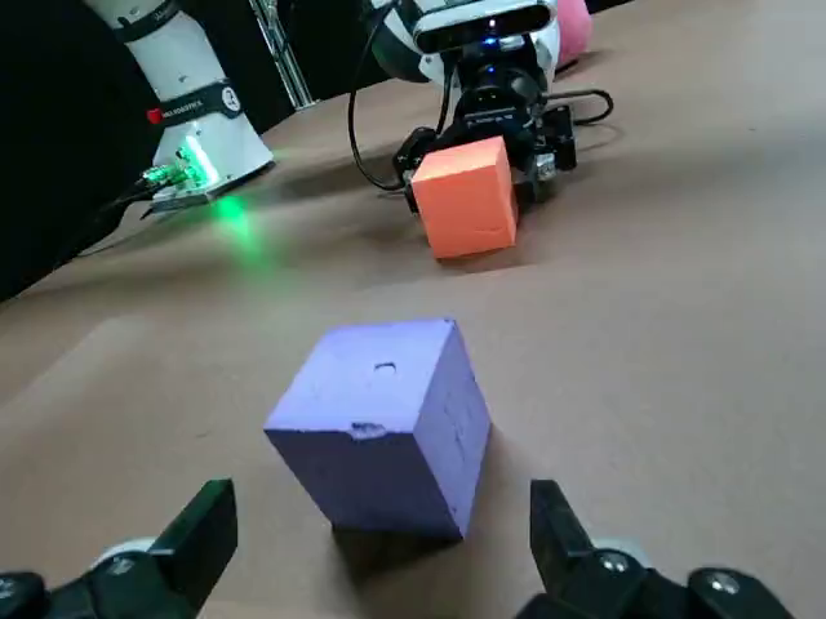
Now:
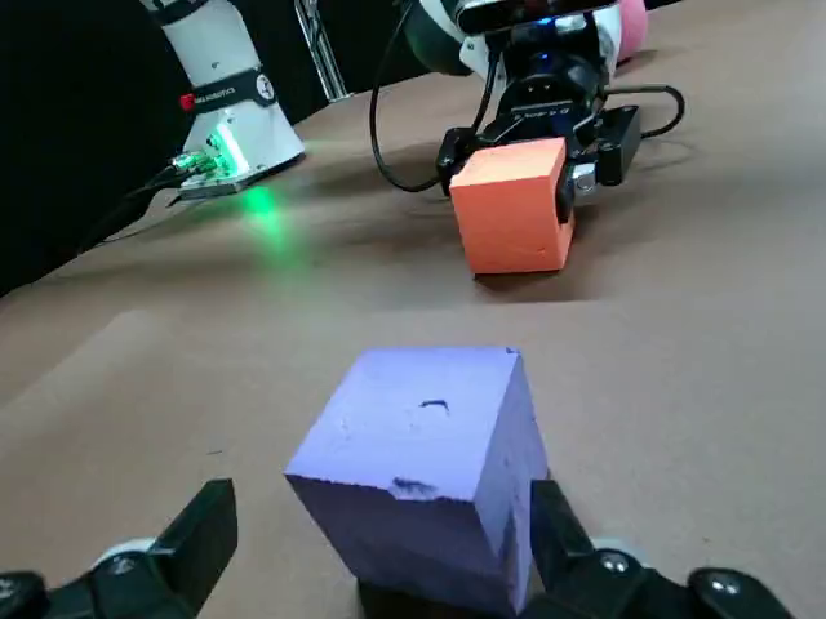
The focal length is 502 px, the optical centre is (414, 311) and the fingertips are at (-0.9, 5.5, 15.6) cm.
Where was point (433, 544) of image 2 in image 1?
[387, 478]
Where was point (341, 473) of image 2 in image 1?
[309, 424]
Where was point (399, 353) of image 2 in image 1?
[357, 327]
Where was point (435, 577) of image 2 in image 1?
[392, 509]
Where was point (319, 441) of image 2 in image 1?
[291, 401]
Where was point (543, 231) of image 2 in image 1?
[494, 214]
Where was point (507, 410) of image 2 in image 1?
[445, 366]
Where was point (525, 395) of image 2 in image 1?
[463, 356]
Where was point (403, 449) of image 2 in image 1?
[359, 400]
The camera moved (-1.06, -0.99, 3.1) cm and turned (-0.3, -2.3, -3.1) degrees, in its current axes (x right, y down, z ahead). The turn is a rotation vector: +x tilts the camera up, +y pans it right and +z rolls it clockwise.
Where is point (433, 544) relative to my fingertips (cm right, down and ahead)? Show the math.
Match in image 1: (387, 478)
Lens distortion: small
With the camera's turn undone = (387, 478) rotated by (0.3, 2.3, 3.1) degrees = (398, 474)
Shift in y = 474 - 544 = -70 px
Pixels from centre = 474 - 311 = 163 px
Depth = (focal length * move down - pixels from centre * move ahead) / shift = (502 * (-0.99) - 163 * 3.1) / (-70) = (-496.98 - 505.3) / (-70) = -1002.28 / (-70) = 14.3 cm
Right of the camera = (x - centre x) * depth / focal length = (433 - 414) * 14.3 / 502 = 0.5 cm
Down from the camera = (y - centre y) * depth / focal length = (544 - 311) * 14.3 / 502 = 6.6 cm
From the fingertips = (right, down, depth) - fingertips = (0.5, 6.6, 14.3) - (-0.9, 5.5, 15.6) = (1.4, 1.1, -1.3) cm
Between the fingers? maybe
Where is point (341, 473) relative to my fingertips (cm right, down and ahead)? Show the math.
Match in image 1: (309, 424)
Lens distortion: small
With the camera's turn undone = (309, 424) rotated by (0.3, 2.3, 3.1) degrees = (324, 415)
Shift in y = 415 - 473 = -58 px
Pixels from centre = 415 - 311 = 104 px
Depth = (focal length * move down - pixels from centre * move ahead) / shift = (502 * (-0.99) - 104 * 3.1) / (-58) = (-496.98 - 322.4) / (-58) = -819.38 / (-58) = 14.1 cm
Right of the camera = (x - centre x) * depth / focal length = (341 - 414) * 14.1 / 502 = -2.1 cm
Down from the camera = (y - centre y) * depth / focal length = (473 - 311) * 14.1 / 502 = 4.6 cm
From the fingertips = (right, down, depth) - fingertips = (-2.1, 4.6, 14.1) - (-0.9, 5.5, 15.6) = (-1.2, -0.9, -1.5) cm
Between the fingers? maybe
